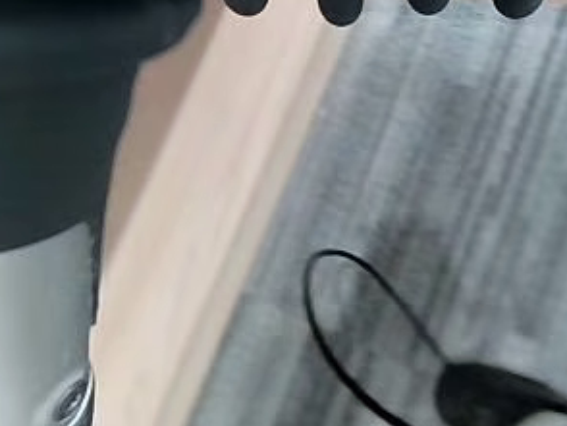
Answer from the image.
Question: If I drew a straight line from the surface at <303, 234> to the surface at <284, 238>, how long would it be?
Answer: 0.022m

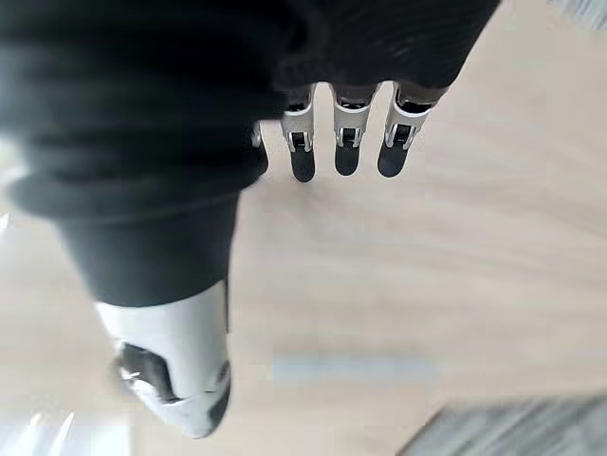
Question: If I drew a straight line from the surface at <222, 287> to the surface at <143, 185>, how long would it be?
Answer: 0.036m

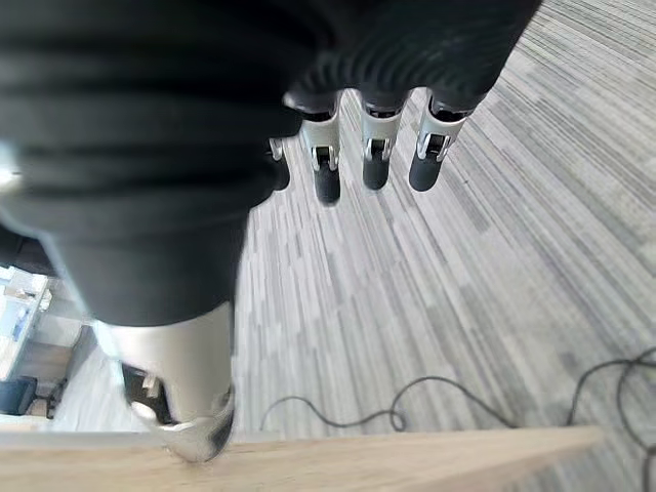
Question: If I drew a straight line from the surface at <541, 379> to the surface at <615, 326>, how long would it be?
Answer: 0.153m

